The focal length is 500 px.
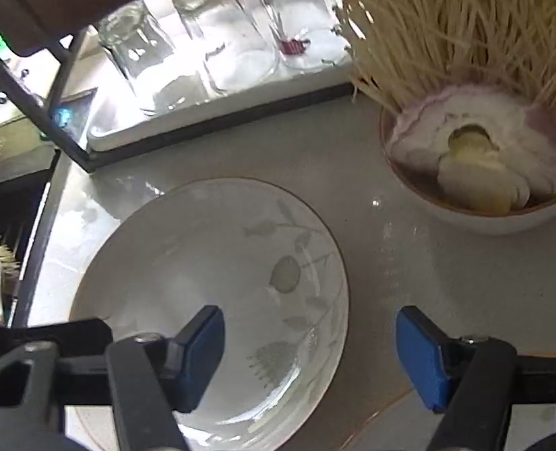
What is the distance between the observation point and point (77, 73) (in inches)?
20.83

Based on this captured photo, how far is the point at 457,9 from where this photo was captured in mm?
217

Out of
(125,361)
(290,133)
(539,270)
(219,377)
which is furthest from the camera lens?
(290,133)

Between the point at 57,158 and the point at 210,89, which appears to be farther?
the point at 57,158

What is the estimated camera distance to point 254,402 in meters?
0.27

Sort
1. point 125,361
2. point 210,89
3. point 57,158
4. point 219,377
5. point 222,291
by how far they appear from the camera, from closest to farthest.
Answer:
point 125,361, point 219,377, point 222,291, point 210,89, point 57,158

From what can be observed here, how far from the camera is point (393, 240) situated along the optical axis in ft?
0.95

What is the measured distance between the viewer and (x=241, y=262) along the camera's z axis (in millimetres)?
314

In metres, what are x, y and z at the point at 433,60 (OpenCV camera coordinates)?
(0.077, -0.082, 0.230)

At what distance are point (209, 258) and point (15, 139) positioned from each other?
352 millimetres

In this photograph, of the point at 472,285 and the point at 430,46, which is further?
the point at 472,285

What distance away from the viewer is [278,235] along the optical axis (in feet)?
0.99

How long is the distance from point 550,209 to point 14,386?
211 millimetres

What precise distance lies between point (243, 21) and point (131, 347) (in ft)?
1.11

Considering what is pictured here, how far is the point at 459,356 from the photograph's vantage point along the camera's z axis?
3.60 inches

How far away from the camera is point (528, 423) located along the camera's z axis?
0.20m

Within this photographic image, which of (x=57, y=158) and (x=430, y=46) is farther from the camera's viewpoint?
(x=57, y=158)

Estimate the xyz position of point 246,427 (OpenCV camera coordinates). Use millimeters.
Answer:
(-18, 111, 259)

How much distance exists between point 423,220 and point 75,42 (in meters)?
0.35

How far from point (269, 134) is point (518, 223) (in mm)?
207

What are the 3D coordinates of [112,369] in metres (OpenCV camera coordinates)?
(-0.030, 0.026, 0.083)

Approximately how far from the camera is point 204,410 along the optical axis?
0.907 feet

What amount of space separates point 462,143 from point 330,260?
0.10 meters
